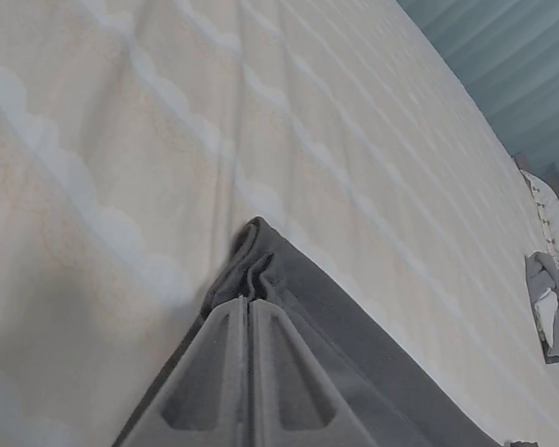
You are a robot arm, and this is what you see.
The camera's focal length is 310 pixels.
measured distance the spot at (162, 309) to the spot at (287, 81) (cm): 19.6
spatial distance the spot at (219, 244) to the spot at (113, 58) (cm): 11.2
the spot at (497, 37) depth estimate (cm): 111.9
the spot at (196, 44) depth (from camera) (cm): 18.0
